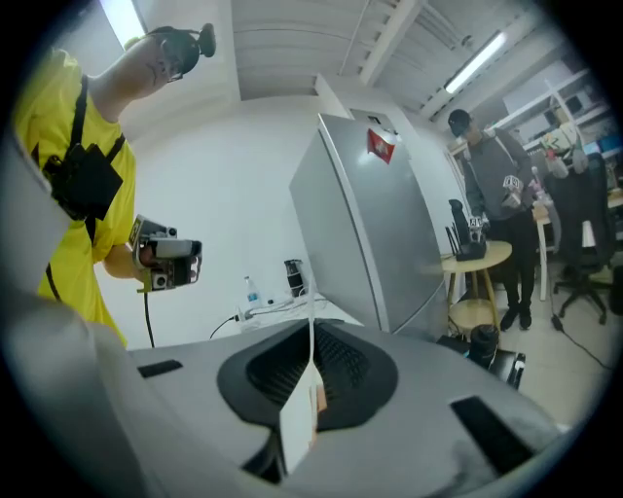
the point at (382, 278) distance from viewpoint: 44 cm.
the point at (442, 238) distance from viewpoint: 115 cm.
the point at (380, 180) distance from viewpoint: 51 cm.
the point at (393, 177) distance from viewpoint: 55 cm.
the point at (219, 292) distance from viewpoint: 88 cm.
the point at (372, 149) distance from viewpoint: 52 cm.
